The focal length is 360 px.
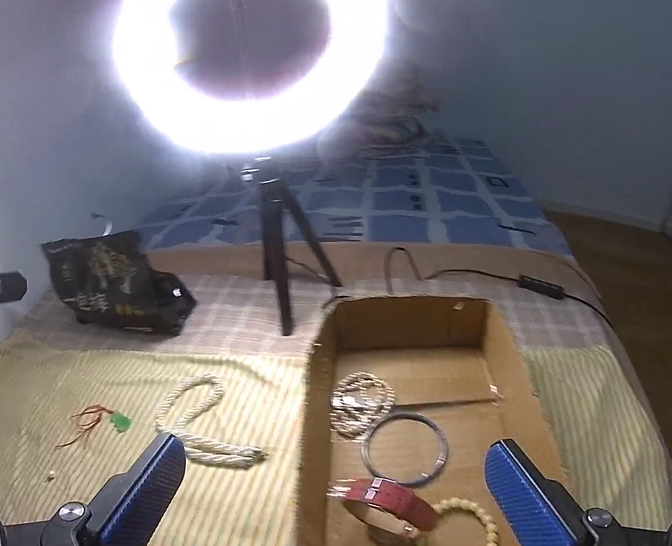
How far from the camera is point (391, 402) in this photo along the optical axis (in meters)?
0.310

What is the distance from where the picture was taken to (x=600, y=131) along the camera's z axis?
1.290 meters

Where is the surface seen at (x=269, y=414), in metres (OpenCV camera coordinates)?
(-0.063, 0.132, 0.319)

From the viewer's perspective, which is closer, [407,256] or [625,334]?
[407,256]

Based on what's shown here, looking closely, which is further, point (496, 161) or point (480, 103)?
point (480, 103)

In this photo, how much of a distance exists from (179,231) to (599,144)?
177.3cm

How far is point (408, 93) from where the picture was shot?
96.7 cm

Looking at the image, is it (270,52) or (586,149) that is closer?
(270,52)

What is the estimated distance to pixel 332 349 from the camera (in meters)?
0.348

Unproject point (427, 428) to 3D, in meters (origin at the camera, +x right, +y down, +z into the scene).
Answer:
(0.081, 0.133, 0.289)

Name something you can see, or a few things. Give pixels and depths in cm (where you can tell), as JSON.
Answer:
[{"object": "black tripod", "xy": [282, 251], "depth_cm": 41.8}, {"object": "red watch strap", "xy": [391, 502], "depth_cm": 18.2}, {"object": "metal bangle", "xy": [406, 443]}, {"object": "cream rope necklace", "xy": [208, 445]}, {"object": "cardboard box", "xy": [512, 346], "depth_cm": 28.9}, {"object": "cream bead bracelet", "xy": [465, 535]}]

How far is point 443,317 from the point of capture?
1.174 feet

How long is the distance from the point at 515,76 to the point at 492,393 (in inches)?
59.81

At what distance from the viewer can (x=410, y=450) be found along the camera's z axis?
0.893 feet

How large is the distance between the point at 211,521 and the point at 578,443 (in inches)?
12.94

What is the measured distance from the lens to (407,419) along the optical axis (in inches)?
11.75

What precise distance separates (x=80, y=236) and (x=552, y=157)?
181.3 cm

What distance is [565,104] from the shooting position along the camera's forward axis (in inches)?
50.48
